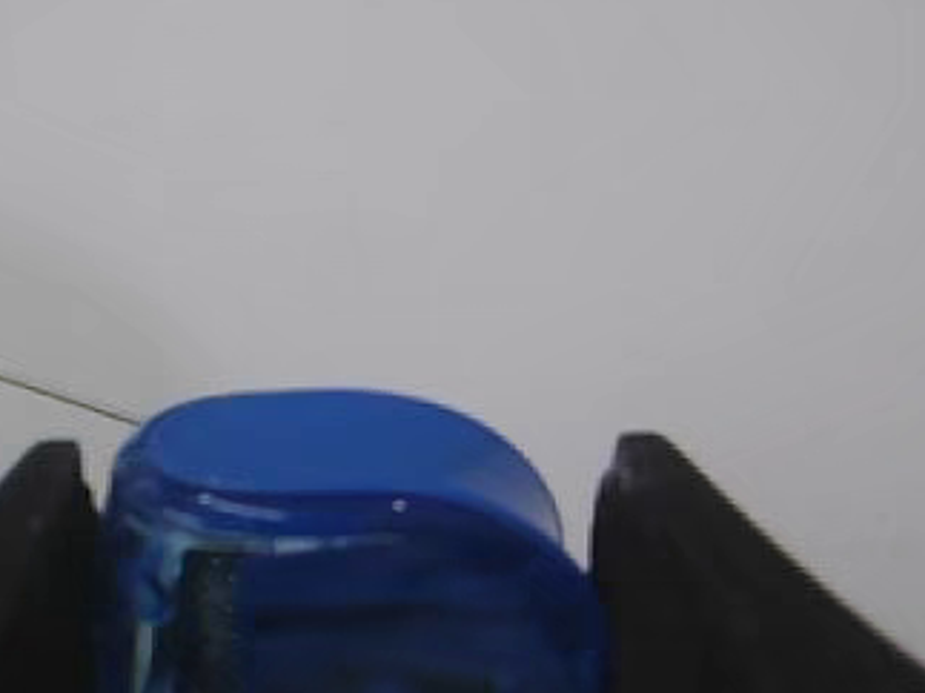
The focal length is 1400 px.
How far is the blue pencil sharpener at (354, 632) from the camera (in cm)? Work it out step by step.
Real size: about 3.9 cm
Edges: (102, 645), (599, 621)
Size in pixels = sqrt((599 - 102)^2 + (645 - 621)^2) = 498 px
Depth = focal length * real size / size in pixels = 1400 * 3.9 / 498 = 11.0 cm
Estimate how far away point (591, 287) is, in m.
0.37
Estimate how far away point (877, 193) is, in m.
0.39
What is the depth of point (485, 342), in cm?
35.5
